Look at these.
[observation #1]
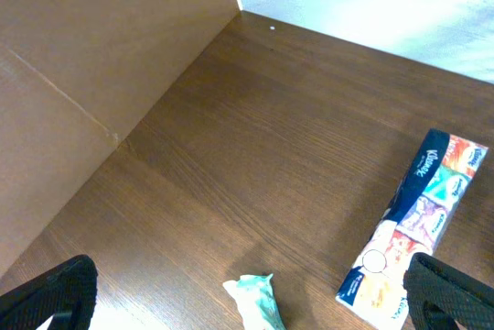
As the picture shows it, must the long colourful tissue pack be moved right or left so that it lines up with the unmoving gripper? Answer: left
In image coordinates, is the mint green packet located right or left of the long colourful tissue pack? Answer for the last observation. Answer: left
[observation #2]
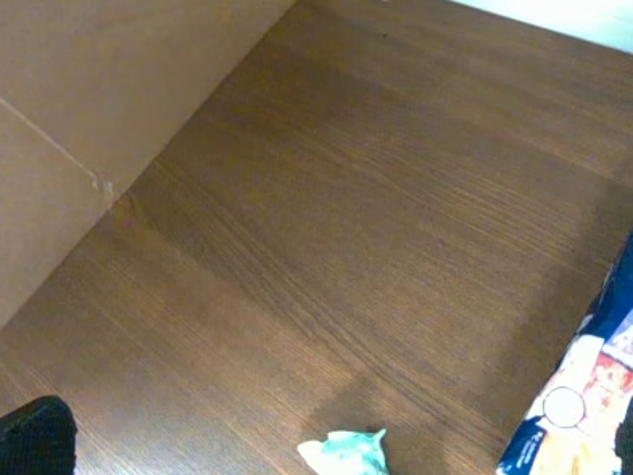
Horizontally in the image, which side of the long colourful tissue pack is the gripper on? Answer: left
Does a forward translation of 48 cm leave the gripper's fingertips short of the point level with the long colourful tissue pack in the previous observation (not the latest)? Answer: no
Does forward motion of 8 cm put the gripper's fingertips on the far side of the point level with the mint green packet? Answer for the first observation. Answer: no
